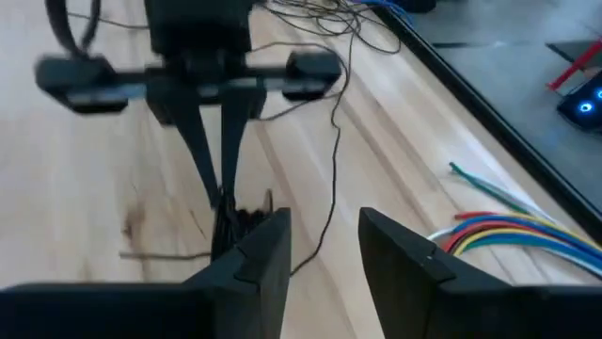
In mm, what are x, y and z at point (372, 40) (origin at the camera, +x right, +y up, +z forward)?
(117, 206, 491)

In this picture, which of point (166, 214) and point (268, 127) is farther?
point (268, 127)

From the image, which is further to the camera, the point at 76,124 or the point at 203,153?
the point at 76,124

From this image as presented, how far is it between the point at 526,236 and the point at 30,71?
20.34 inches

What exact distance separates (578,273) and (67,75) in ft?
1.491

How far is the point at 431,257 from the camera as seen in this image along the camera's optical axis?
0.066m

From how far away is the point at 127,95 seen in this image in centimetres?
19.1

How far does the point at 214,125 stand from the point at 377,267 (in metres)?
0.249

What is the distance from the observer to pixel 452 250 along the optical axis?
0.266m

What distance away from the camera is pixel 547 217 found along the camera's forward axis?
1.084 feet

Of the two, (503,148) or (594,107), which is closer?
(503,148)

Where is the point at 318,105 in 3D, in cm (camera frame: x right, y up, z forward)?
(2.2, 7.3, 36.2)

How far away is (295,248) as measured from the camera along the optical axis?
0.812 ft

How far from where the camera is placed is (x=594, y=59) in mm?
2577

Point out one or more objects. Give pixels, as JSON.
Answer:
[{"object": "thin strand", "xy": [335, 161]}]

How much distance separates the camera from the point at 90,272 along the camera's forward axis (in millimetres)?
202

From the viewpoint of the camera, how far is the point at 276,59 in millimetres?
399

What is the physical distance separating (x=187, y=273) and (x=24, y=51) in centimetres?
29.3
